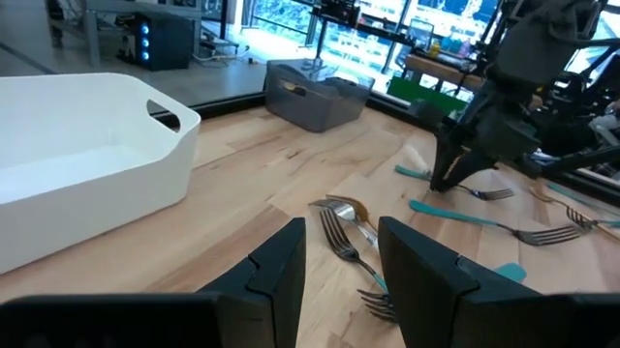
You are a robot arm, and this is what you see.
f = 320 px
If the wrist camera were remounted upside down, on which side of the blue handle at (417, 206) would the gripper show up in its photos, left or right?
Right
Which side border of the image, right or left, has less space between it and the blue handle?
Right
